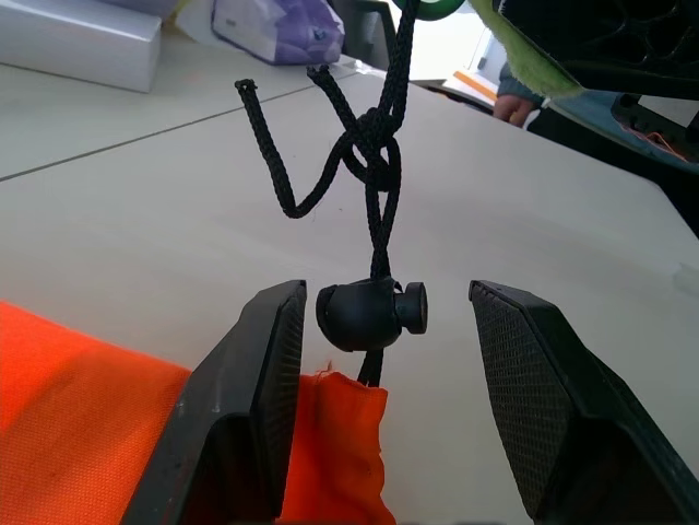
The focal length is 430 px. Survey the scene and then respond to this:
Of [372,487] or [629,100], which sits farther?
[629,100]

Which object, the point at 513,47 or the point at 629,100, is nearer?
the point at 513,47

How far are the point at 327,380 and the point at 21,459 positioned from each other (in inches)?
2.32

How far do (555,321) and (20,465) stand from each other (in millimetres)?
100

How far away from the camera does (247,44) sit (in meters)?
0.449

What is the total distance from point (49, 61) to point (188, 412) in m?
0.299

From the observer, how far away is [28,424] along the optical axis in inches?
3.26

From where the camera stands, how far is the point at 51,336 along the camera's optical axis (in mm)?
99

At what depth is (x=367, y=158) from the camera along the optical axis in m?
0.097

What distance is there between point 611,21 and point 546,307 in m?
0.061

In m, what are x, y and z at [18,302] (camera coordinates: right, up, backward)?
(-0.097, -0.010, -0.126)

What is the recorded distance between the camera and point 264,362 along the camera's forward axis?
0.234ft

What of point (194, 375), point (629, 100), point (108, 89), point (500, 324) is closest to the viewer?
point (194, 375)

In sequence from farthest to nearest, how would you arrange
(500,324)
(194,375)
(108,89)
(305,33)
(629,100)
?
(305,33) > (108,89) > (629,100) > (500,324) > (194,375)

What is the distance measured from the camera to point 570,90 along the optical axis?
10.3cm

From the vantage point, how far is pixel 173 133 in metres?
0.256

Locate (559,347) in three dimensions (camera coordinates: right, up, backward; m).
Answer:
(0.034, -0.013, -0.070)

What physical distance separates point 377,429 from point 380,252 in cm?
4.2

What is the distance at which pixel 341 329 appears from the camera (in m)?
0.094

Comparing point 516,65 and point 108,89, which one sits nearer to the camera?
point 516,65

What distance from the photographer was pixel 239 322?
8.7 cm

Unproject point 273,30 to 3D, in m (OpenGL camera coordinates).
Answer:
(-0.074, 0.237, -0.430)

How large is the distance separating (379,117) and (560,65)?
0.044 metres
